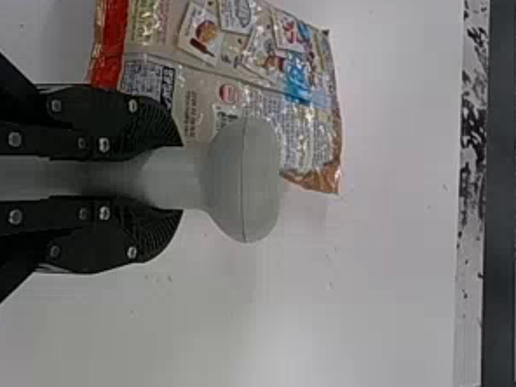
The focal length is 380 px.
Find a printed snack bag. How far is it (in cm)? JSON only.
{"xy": [199, 47], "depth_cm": 27.1}
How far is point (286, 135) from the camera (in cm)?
30.5
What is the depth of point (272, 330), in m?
0.344
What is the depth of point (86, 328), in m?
0.262
